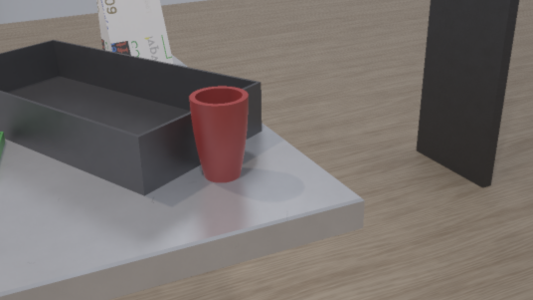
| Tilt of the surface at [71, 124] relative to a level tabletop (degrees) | 90 deg |
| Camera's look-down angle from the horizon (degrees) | 25 deg |
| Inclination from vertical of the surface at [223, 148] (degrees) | 7 deg |
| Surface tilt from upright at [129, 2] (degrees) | 19 deg |
